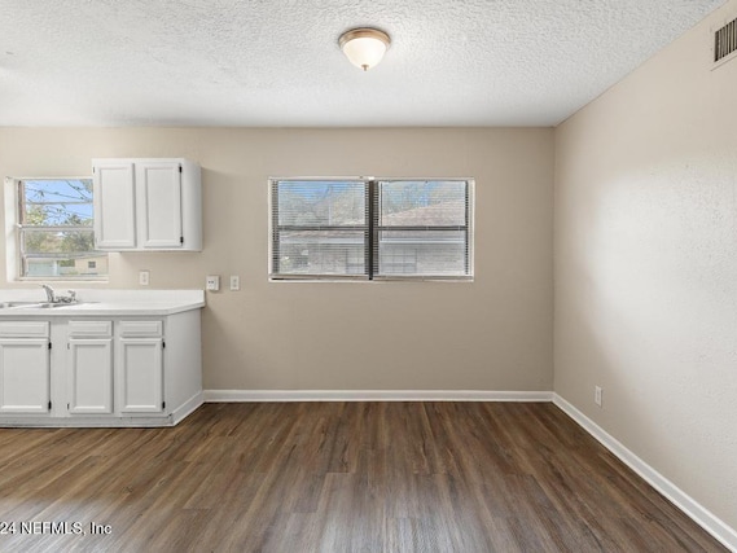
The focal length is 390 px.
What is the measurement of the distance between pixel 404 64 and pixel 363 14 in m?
0.53

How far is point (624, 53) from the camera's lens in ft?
7.36

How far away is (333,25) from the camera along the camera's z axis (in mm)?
2034

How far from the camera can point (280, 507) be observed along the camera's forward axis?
206 cm

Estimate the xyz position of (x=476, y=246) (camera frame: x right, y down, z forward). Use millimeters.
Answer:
(1001, -277, 3571)

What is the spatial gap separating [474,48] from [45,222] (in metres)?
4.05

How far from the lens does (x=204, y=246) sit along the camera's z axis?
3.67 meters

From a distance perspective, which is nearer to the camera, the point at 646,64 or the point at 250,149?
the point at 646,64

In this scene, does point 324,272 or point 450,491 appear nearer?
point 450,491

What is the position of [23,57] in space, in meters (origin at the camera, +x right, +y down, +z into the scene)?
(-2.08, -1.32, 2.41)

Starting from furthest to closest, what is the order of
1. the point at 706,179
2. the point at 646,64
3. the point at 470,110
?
1. the point at 470,110
2. the point at 646,64
3. the point at 706,179

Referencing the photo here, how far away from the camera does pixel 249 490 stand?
221 centimetres

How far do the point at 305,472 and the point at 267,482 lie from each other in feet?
0.74

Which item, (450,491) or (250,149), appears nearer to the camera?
(450,491)

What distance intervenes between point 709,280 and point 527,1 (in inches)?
63.4

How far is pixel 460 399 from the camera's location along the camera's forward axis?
141 inches

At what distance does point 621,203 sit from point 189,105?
328 cm

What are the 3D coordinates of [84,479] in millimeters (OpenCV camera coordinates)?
(-1682, 1208, 2361)

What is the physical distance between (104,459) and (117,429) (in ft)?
1.68

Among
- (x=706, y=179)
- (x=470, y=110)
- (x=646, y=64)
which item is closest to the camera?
(x=706, y=179)

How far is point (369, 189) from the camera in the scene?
3656mm

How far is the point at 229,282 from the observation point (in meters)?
3.66

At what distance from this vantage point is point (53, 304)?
11.5 ft
